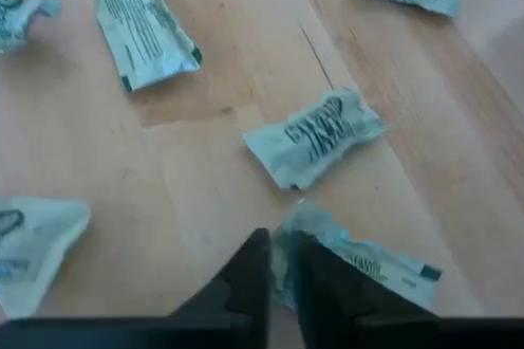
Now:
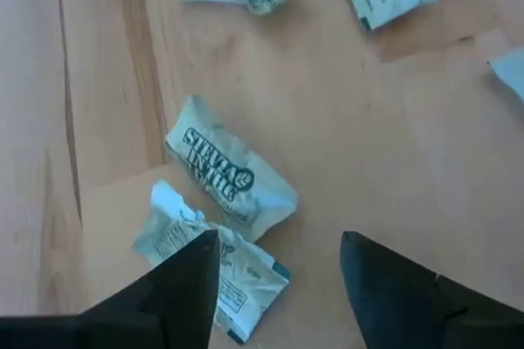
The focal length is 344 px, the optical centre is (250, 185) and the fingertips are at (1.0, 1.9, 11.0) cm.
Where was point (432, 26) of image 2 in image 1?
[197, 96]
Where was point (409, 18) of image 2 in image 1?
[174, 84]
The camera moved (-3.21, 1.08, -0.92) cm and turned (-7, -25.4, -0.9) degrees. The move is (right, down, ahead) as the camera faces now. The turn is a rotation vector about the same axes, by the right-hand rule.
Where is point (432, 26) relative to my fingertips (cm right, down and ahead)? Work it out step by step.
Match in image 1: (197, 96)
Lens distortion: small
With the camera's turn undone = (197, 96) rotated by (7, 25.4, 0.9) degrees = (356, 45)
Shift in x = 356 - 432 = -76 px
Pixels from centre = 356 - 250 = 106 px
Depth = (focal length * move right - pixels from centre * move ahead) / shift = (344 * (-3.21) - 106 * (-0.92)) / (-76) = (-1104.24 - (-97.52)) / (-76) = -1006.72 / (-76) = 13.2 cm
Right of the camera ~ 7.1 cm
Down from the camera ~ -6.2 cm
Offset = (right, down, depth) - fingertips = (7.1, -6.2, 13.2) - (1.0, 1.9, 11.0) = (6.1, -8.1, 2.2) cm
Between the fingers? no
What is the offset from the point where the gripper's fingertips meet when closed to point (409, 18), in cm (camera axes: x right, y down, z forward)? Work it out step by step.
Match in image 1: (174, 84)
Lens distortion: small
With the camera's turn undone = (174, 84) rotated by (7, 25.4, 0.9) degrees = (331, 35)
Shift in x = 331 - 409 = -78 px
Pixels from centre = 331 - 250 = 81 px
Depth = (focal length * move right - pixels from centre * move ahead) / shift = (344 * (-3.21) - 81 * (-0.92)) / (-78) = (-1104.24 - (-74.52)) / (-78) = -1029.72 / (-78) = 13.2 cm
Right of the camera = (x - centre x) * depth / focal length = (409 - 250) * 13.2 / 344 = 6.1 cm
Down from the camera = (y - centre y) * depth / focal length = (18 - 185) * 13.2 / 344 = -6.4 cm
Offset = (right, down, depth) - fingertips = (6.1, -6.4, 13.2) - (1.0, 1.9, 11.0) = (5.1, -8.3, 2.2) cm
Between the fingers? no
